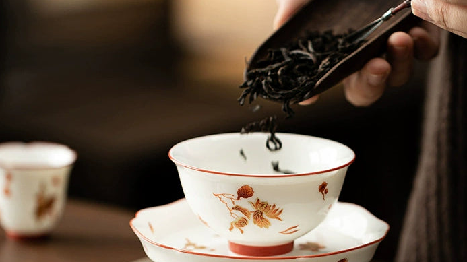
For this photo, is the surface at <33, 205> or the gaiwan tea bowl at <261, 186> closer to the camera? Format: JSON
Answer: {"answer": "gaiwan tea bowl at <261, 186>"}
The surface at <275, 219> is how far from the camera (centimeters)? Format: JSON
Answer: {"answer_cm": 71.9}
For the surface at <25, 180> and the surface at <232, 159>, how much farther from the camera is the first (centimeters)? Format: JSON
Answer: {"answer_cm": 15.8}
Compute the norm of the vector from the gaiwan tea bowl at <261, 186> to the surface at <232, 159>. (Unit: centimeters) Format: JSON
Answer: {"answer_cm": 6.4}
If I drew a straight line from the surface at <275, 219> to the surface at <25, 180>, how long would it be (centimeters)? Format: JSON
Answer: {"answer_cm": 26.0}
